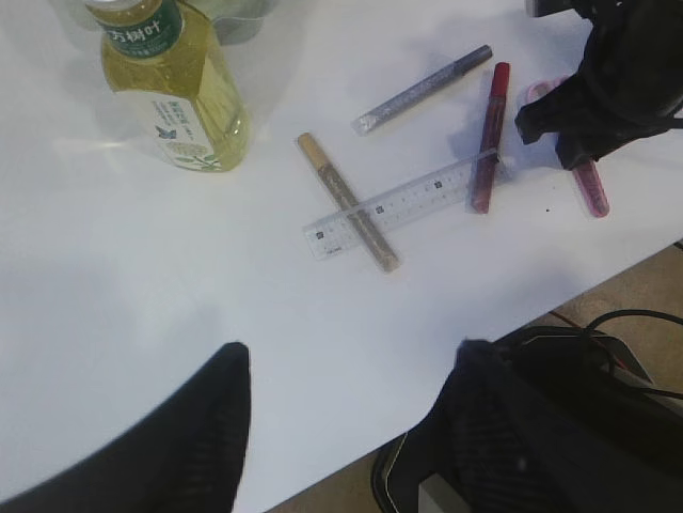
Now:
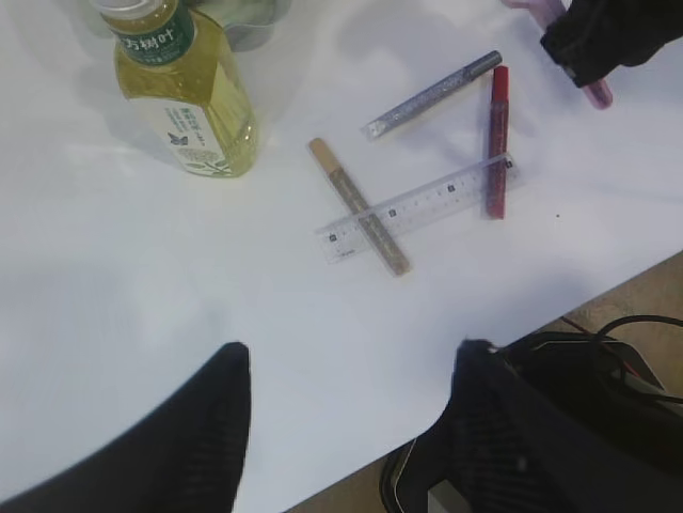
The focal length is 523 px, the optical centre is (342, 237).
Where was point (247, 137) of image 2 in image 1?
[236, 131]
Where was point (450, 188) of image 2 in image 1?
[437, 185]
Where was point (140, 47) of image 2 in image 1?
[126, 39]
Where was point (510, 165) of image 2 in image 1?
[497, 161]
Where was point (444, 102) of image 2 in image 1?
[435, 96]
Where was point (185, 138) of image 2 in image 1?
[173, 132]
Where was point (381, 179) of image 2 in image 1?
[372, 173]
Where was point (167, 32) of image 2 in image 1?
[153, 24]
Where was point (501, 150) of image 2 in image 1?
[491, 145]
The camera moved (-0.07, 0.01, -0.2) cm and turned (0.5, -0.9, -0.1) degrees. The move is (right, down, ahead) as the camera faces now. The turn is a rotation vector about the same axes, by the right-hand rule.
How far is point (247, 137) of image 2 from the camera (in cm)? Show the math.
Match in image 1: (236, 131)
Lens distortion: small
Corrected for the turn = (236, 131) rotated by (-0.5, 0.9, 0.1) degrees = (245, 136)
Parallax in x = 245 − 247 = -2 px, too small to triangulate
Depth ≈ 39.8 cm
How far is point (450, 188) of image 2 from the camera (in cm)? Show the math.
Match in image 1: (437, 185)
Lens distortion: small
Corrected for the turn = (437, 185) rotated by (-0.5, 0.9, 0.1) degrees = (446, 190)
Parallax in x = 446 − 450 = -4 px, too small to triangulate
Depth ≈ 42.0 cm
